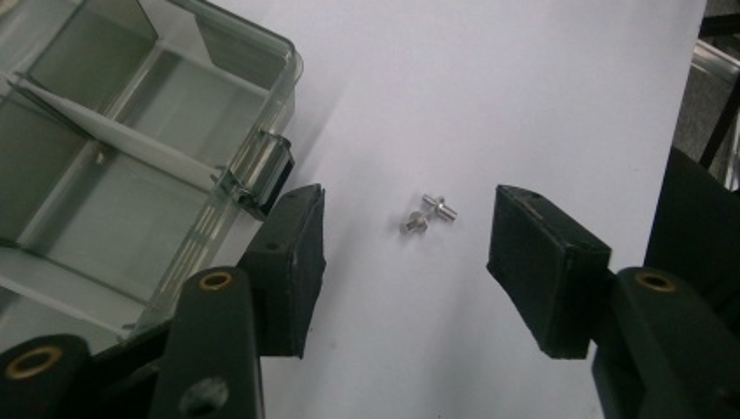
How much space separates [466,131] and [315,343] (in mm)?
114

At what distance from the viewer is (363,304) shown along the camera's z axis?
152mm

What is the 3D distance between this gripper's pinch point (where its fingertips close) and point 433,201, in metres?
0.054

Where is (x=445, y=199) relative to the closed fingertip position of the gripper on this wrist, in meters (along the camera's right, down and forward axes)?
(0.024, -0.006, 0.056)

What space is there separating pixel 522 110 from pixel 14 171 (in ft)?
0.660

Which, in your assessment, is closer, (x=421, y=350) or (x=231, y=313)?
(x=231, y=313)

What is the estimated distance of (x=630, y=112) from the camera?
19.5cm

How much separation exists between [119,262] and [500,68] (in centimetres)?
18.6

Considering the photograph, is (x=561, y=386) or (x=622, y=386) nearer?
(x=622, y=386)

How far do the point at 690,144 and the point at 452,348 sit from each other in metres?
0.998

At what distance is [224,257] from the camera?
0.480 feet

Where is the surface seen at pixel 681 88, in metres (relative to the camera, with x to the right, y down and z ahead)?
(0.169, -0.066, 0.204)

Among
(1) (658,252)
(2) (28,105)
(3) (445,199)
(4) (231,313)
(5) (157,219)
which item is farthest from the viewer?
(1) (658,252)

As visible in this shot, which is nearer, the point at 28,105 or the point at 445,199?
the point at 28,105

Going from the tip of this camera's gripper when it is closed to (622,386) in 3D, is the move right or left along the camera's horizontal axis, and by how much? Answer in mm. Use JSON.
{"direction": "right", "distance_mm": 33}

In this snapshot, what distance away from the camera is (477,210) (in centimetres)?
16.9

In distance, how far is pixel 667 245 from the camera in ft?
0.960

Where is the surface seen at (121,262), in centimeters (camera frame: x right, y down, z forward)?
(-9.2, 2.0, 14.0)

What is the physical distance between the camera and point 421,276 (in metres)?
0.159

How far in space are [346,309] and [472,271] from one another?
0.185 ft

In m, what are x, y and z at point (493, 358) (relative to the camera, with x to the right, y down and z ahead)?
(0.051, 0.062, 0.157)

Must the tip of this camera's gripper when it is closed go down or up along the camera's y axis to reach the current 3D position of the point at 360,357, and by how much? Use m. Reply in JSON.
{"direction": "down", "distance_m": 0.056}

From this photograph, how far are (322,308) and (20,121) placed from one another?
4.50 inches

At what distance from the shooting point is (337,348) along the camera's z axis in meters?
0.147

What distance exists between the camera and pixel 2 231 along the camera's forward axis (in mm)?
127

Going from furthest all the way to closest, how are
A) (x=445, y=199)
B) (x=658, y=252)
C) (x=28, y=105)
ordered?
(x=658, y=252)
(x=445, y=199)
(x=28, y=105)

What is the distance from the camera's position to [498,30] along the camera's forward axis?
19.0 cm
